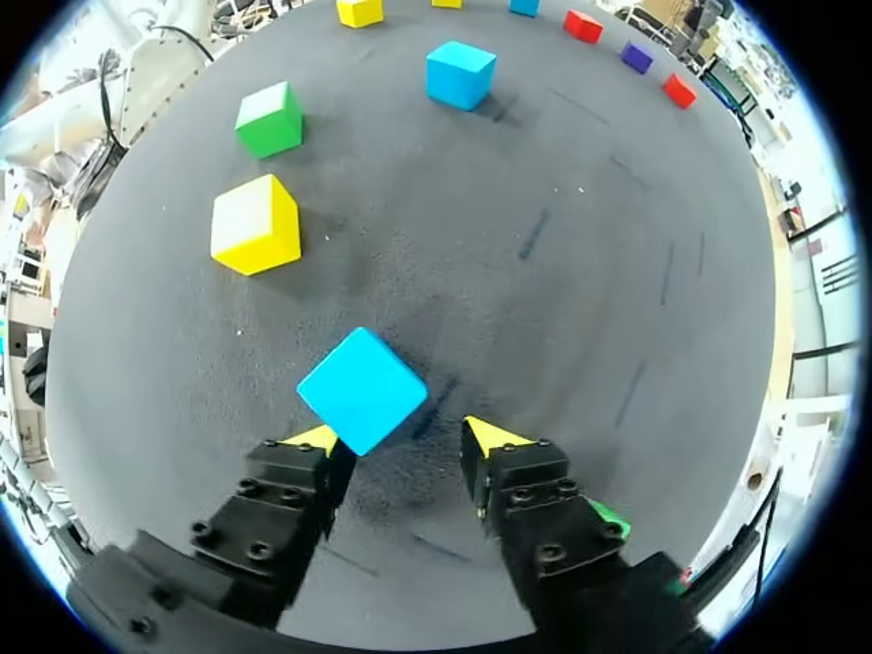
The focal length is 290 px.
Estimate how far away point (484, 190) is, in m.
0.124
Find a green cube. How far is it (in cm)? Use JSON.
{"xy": [270, 116], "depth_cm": 10.3}
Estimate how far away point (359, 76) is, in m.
0.140
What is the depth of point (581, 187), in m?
0.125
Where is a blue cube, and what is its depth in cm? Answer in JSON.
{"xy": [361, 388], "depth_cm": 8.2}
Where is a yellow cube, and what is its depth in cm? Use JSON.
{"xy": [255, 217], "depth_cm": 9.2}
